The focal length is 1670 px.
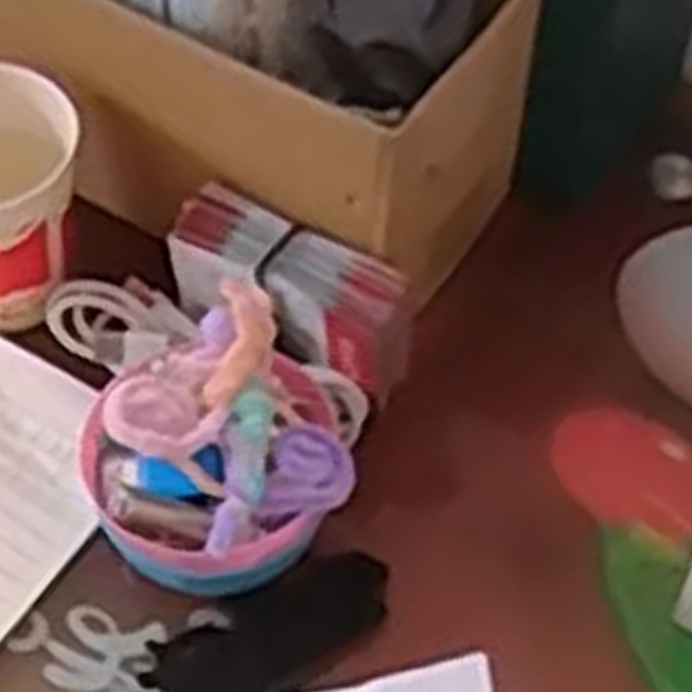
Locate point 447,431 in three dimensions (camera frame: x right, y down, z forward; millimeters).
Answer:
(37, 32, 628)

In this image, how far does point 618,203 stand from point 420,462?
0.152 meters

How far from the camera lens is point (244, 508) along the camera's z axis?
52.9 centimetres

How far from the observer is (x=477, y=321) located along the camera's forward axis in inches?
25.96

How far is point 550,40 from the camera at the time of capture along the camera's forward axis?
64.1 centimetres

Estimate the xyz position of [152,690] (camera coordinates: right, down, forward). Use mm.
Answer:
(-66, 118, 564)

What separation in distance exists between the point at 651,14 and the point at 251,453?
0.254 m

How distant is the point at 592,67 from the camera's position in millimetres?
658

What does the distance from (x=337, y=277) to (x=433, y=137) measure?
59mm

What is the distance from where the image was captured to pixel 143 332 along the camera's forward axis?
0.626m

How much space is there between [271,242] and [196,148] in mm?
47

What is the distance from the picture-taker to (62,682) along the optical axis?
1.866 ft

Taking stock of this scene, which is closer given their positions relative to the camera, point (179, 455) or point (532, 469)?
point (179, 455)

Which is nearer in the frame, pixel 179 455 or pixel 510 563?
pixel 179 455

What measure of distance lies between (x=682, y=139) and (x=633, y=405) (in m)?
0.131

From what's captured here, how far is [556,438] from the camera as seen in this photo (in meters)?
0.635

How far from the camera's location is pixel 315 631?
0.575 metres

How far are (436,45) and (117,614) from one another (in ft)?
0.752

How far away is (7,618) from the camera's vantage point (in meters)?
0.576

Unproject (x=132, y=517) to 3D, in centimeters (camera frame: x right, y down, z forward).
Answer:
(-7.0, 5.7, 54.4)
